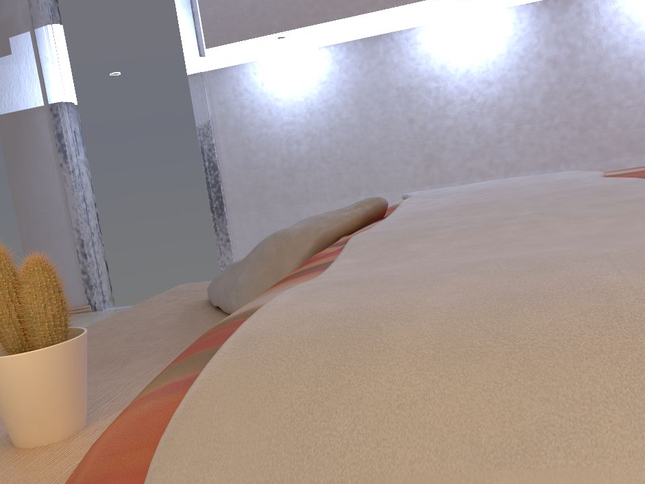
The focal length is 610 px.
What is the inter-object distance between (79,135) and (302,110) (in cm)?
147

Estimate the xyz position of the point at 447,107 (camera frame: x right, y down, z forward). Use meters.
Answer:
(0.66, -0.70, 3.19)

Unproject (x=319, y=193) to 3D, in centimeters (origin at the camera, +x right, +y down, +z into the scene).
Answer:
(-2, -27, 340)

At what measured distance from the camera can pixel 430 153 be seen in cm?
324

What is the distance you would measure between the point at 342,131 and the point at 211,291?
6.20ft

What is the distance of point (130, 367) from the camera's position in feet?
3.71

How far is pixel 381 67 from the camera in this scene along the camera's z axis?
324 centimetres

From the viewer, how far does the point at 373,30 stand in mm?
3225

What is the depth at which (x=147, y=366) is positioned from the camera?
112 cm

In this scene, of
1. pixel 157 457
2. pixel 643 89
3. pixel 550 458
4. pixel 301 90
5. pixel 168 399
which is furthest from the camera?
pixel 301 90

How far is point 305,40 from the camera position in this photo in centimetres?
331

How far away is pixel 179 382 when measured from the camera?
415mm

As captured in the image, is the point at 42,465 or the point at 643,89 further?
the point at 643,89

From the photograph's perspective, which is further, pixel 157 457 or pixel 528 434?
pixel 157 457

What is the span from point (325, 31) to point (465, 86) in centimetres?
79

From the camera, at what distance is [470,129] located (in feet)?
10.4

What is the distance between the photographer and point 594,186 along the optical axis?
1109 millimetres

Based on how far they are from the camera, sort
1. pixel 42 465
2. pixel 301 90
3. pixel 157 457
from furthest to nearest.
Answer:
pixel 301 90 > pixel 42 465 > pixel 157 457

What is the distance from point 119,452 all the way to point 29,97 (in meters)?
3.89

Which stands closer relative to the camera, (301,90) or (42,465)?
(42,465)

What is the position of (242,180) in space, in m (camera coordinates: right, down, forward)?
(-0.46, -0.35, 3.49)

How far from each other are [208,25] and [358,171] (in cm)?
110

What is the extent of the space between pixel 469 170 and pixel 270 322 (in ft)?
9.64
